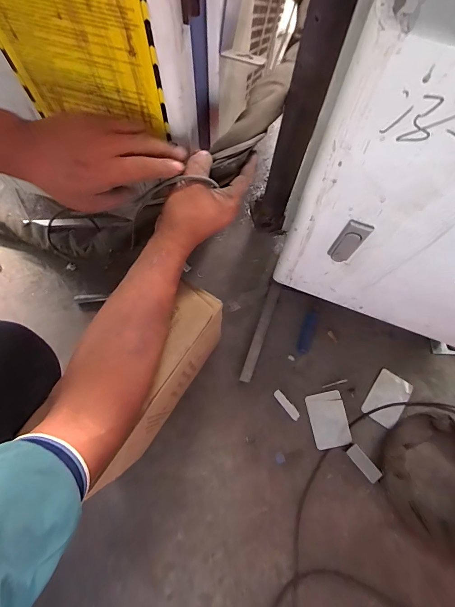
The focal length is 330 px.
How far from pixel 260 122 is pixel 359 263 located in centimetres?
22.1

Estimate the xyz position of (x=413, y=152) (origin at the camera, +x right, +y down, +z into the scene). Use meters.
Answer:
(0.150, -0.121, 0.264)

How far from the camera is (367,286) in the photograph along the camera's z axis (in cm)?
48.3

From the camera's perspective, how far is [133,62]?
315mm

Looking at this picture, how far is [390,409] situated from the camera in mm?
645

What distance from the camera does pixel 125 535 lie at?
599mm

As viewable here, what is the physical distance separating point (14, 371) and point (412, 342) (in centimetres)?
68.8

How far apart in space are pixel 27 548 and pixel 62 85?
43.5 cm

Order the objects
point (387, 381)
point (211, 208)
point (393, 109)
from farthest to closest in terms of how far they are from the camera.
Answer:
1. point (387, 381)
2. point (211, 208)
3. point (393, 109)

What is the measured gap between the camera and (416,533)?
57.1 cm

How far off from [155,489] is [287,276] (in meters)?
0.470

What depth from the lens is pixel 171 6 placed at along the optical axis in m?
0.269

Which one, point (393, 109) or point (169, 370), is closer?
point (393, 109)

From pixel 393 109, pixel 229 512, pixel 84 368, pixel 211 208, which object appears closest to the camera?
pixel 393 109

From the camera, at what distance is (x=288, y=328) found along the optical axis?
67.2 centimetres

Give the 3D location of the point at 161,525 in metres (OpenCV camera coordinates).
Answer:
(-0.121, 0.407, 0.600)

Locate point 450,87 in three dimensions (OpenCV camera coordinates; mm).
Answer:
(144, -140, 212)

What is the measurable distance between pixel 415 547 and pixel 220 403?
413mm

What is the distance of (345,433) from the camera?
618 mm

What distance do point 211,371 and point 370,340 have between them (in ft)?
1.095

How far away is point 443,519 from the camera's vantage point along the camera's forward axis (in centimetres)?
58.1

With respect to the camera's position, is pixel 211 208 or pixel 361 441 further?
pixel 361 441

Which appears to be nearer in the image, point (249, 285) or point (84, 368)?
point (84, 368)
